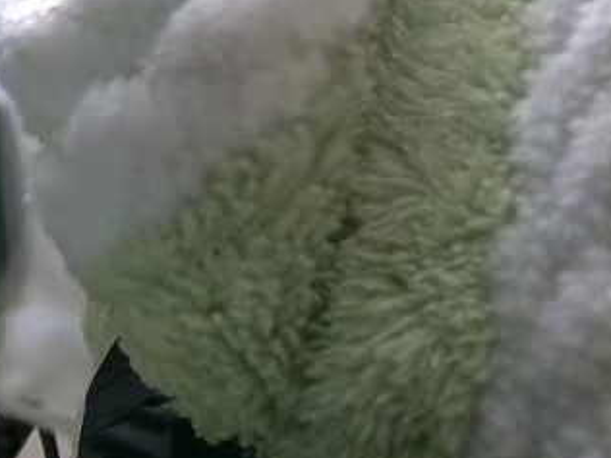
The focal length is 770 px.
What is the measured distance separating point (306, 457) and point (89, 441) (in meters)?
0.020

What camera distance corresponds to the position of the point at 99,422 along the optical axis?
6.7 cm

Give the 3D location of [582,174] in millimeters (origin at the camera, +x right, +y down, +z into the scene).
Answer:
(20, -4, 58)

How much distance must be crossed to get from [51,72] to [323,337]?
3.1 centimetres

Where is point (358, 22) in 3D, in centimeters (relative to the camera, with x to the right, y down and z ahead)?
(0.4, -1.6, 6.0)

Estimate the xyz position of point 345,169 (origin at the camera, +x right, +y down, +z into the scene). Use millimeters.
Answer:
(3, -5, 61)

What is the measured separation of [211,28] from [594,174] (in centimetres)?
3.0

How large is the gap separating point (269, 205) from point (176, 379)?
0.59 inches

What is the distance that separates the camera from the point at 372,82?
0.204ft

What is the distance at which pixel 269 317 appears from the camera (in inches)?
2.33

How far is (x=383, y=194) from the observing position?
0.201 ft

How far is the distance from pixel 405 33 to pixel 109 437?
1.66 inches

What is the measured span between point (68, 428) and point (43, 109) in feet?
0.215

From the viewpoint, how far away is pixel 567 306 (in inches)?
2.28

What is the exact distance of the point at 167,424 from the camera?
0.206 feet

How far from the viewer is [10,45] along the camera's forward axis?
0.205 ft

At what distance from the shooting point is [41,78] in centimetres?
6.2

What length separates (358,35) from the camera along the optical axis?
0.198ft
